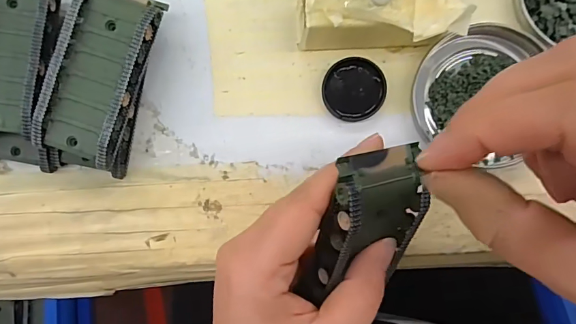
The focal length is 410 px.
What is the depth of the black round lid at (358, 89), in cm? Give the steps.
Opposite edges: (321, 90), (386, 90)
Real size ≈ 3.9 cm
Size in the image = 386 − 321 = 65 px
Depth = focal length × real size / size in the image = 410 × 3.9 / 65 = 24.6 cm
